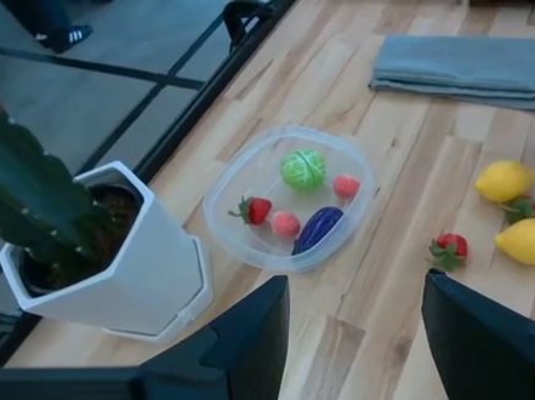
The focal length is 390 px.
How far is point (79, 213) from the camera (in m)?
0.307
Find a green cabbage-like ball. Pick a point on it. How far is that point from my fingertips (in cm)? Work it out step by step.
Where the fingertips would meet: pixel (353, 291), depth ≈ 11.0 cm
Green cabbage-like ball: pixel (303, 167), depth ≈ 43.9 cm
Ahead = object depth - fingertip depth = 43.9 - 11.0 = 32.9 cm
Right of the fingertips ≈ -2.5 cm
Down from the fingertips ≈ -8.0 cm
Total distance = √(ahead² + right² + down²) = √(32.9² + (-2.5)² + (-8.0)²) = 34.0 cm
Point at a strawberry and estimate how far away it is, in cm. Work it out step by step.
Location: (255, 206)
Edges: (240, 203), (266, 216)
Span in the image = √((266 - 240)² + (216 - 203)²) = 29 px
Real span ≈ 3.3 cm
Distance = focal length · real span / span in the image = 390 · 3.3 / 29 = 44.4 cm
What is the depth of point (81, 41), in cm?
277.7
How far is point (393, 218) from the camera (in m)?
0.435
